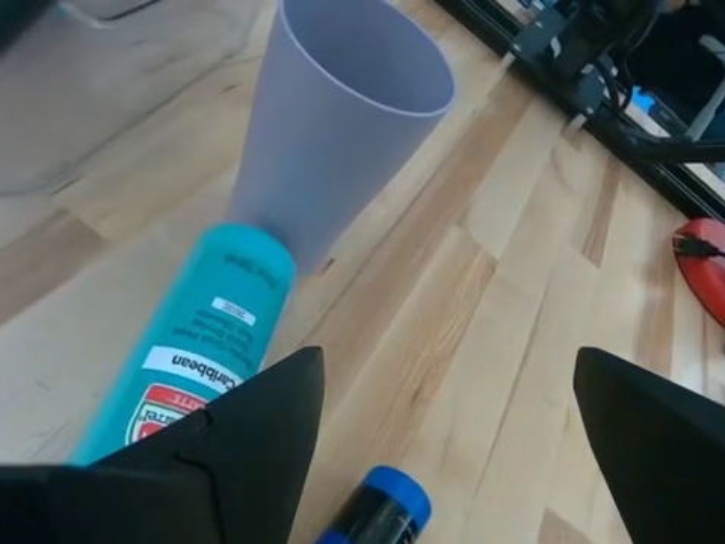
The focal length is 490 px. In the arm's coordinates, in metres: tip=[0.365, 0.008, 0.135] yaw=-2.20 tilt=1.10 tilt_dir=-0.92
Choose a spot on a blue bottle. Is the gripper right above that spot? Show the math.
Blue bottle: at (203, 346)
Where the gripper would land: (278, 507)
Offset right in the image ≈ -0.049 m
Offset up in the image ≈ 0.039 m
Image right, in the arm's axes = (cos(yaw), sin(yaw)) = (cos(-2.20), sin(-2.20)) = (-0.589, -0.808)
Image up, in the arm's axes = (-sin(yaw), cos(yaw)) = (0.808, -0.589)
Move = offset right * image right + offset up * image up = -0.049 * (-0.589, -0.808) + 0.039 * (0.808, -0.589) = (0.060, 0.017) m
New position = tip + move = (0.365, 0.008) + (0.060, 0.017) = (0.425, 0.025) m
Length of the move = sqrt(0.060^2 + 0.017^2) = 0.062 m
Lined up (within 0.02 m)? 0.062 >= 0.02, so no
